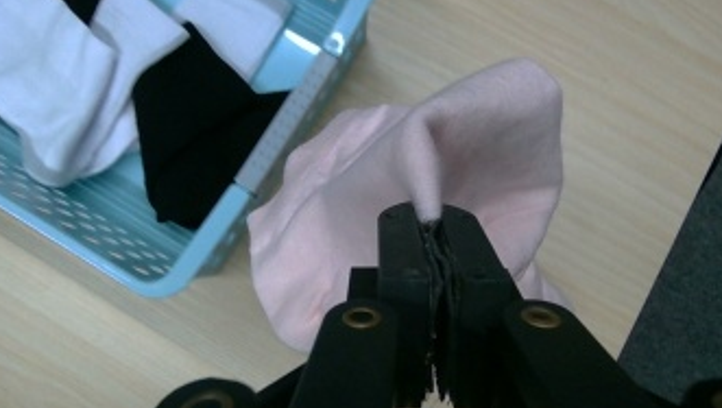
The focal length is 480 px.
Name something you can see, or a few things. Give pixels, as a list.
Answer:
- soft pale pink cloth sock (443, 171)

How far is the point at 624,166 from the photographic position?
0.306 meters

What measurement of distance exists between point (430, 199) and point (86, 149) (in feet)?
0.864

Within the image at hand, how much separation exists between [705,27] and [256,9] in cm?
30.9

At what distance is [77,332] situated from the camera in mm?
301

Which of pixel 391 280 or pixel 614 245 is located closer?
pixel 391 280

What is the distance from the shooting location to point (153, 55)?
0.298 metres

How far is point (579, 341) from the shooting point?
6.4 centimetres

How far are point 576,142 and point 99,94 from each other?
30.5cm

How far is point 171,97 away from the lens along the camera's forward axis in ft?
0.975

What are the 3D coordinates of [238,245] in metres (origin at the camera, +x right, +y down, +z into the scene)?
(-0.077, 0.027, 0.305)

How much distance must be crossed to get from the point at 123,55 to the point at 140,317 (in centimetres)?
16.5

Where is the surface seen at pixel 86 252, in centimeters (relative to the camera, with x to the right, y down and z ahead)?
(-12.7, 2.2, 22.3)

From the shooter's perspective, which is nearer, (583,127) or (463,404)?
(463,404)

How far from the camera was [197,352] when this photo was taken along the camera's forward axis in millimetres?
296

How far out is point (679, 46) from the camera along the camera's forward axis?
0.317 metres

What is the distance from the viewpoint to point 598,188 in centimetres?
30.4

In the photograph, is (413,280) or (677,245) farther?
(677,245)
